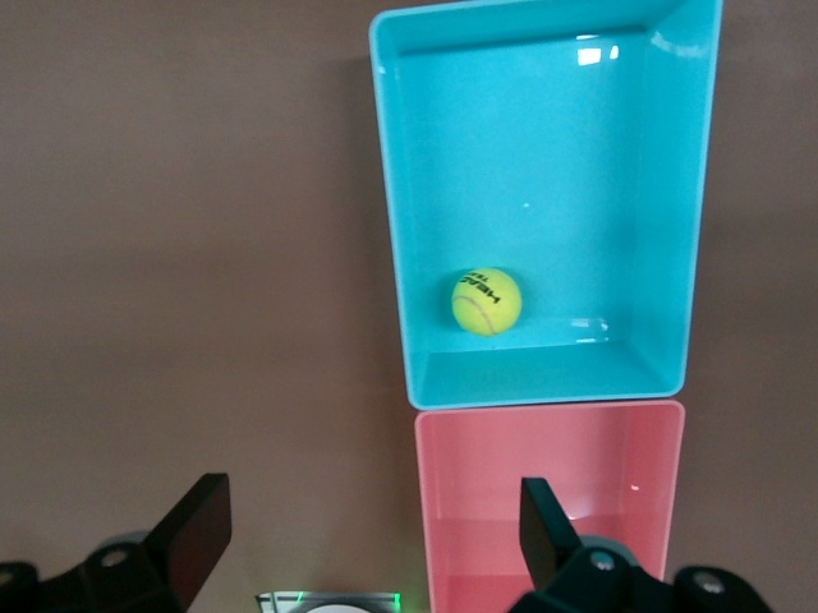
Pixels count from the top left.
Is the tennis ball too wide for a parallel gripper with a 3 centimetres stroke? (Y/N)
Y
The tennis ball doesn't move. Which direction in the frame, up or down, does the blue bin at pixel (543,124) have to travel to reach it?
Down
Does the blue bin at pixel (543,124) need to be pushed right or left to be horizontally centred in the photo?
Left
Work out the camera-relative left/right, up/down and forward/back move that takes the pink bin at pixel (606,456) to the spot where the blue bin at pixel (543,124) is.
Left: 10.2 centimetres, up: 34.3 centimetres, back: 11.0 centimetres
